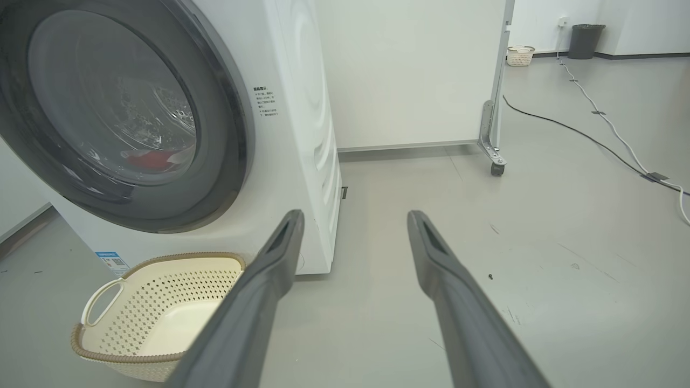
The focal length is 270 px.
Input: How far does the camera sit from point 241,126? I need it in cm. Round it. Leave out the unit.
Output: 39
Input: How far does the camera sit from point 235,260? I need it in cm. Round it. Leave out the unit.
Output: 58
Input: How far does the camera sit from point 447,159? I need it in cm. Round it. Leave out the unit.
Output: 112
